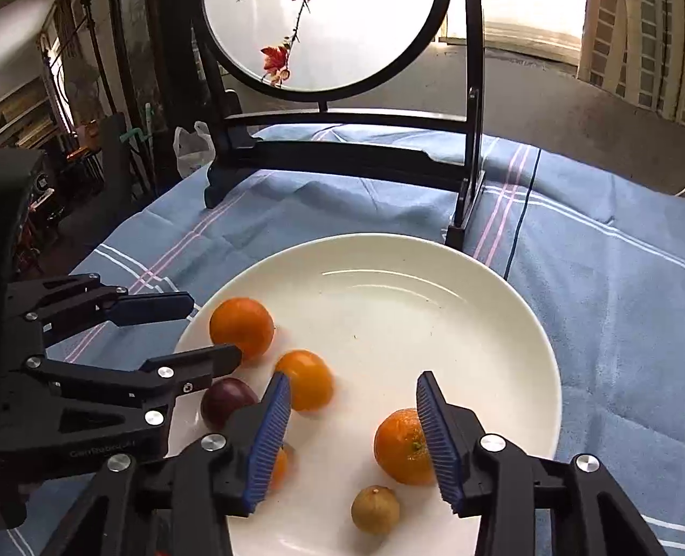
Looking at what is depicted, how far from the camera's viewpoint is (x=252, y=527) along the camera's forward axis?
141mm

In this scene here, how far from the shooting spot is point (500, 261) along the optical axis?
28.7 centimetres

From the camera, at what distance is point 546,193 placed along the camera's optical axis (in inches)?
13.95

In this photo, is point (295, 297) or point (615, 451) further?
point (295, 297)

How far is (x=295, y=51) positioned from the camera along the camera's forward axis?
30.4 centimetres

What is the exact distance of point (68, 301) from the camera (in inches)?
5.24

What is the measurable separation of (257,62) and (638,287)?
19.00 inches

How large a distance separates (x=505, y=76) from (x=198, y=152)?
1057 mm

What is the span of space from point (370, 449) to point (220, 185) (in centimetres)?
41.0

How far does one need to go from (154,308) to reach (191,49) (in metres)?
1.474

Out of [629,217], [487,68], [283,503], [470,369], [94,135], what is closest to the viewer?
[283,503]

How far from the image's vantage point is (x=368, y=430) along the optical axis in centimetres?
18.7

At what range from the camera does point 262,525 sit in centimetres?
14.4

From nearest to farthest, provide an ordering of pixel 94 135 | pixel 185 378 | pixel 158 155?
pixel 185 378, pixel 158 155, pixel 94 135

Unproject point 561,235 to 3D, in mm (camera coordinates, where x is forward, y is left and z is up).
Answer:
(299, -234, 49)

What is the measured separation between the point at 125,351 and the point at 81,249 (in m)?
1.788

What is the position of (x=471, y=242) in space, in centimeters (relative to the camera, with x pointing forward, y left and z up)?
(30.7, -12.5, 3.6)

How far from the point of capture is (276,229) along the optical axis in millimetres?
363

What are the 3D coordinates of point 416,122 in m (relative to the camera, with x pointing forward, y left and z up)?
(0.302, -0.073, 0.158)

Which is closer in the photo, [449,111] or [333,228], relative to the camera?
[333,228]

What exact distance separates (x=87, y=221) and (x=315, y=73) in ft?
5.937

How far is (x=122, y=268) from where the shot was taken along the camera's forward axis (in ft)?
1.176

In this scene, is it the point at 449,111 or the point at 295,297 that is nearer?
the point at 295,297
